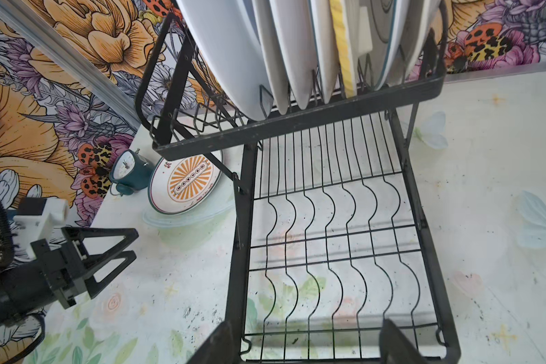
Which object, the small teal alarm clock at (130, 176) or the white plate at (207, 3), has more distance to the camera? Answer in a sentence.

It's the small teal alarm clock.

What gripper opening do I need for the small teal alarm clock at (130, 176)? Answer in a sentence.

That'd be about 9.5 cm.

What is the true 3D distance from the white plate at (207, 3) to the small teal alarm clock at (130, 176)? Answer in a sentence.

My estimate is 53.2 cm.

